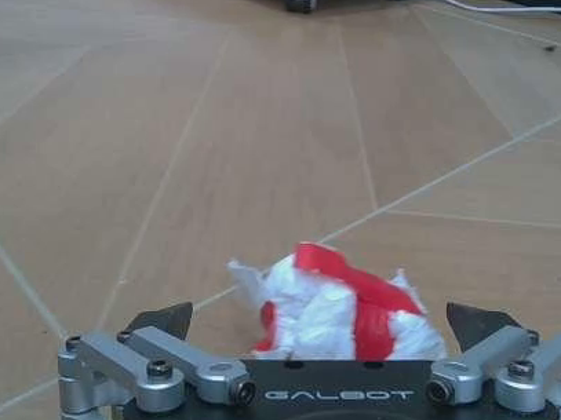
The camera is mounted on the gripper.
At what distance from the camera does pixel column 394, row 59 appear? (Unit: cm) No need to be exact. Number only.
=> 65
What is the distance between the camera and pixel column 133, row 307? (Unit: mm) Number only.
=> 264
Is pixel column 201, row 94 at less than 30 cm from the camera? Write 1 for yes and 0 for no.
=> 0
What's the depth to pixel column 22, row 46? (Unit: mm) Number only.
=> 579
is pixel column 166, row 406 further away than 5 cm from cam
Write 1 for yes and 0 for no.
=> 1
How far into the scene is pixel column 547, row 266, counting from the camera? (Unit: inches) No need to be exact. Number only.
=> 12
